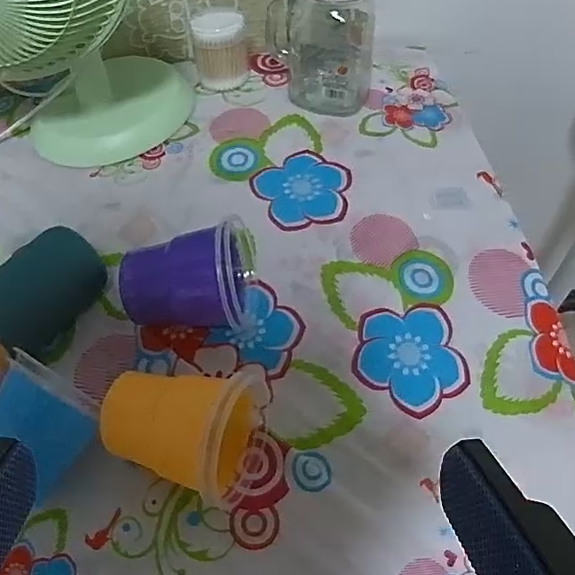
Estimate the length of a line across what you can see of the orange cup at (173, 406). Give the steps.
Real span ≈ 9.1 cm
Opposite edges: (116, 379), (251, 445)
Span in the image = √((251 − 116)² + (445 − 379)²) = 150 px
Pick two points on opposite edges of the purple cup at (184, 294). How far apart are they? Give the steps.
Real span ≈ 5.9 cm
Opposite edges: (169, 241), (195, 328)
Span in the image = √((195 − 169)² + (328 − 241)²) = 91 px
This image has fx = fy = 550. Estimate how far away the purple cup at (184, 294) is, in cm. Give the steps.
Depth = focal length × real span / span in the image = 550 × 5.9 / 91 = 35.7 cm
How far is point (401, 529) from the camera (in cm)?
29.3
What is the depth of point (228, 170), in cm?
47.5
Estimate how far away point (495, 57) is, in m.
0.603
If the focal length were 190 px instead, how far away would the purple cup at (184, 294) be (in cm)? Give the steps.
Depth = focal length × real span / span in the image = 190 × 5.9 / 91 = 12.3 cm
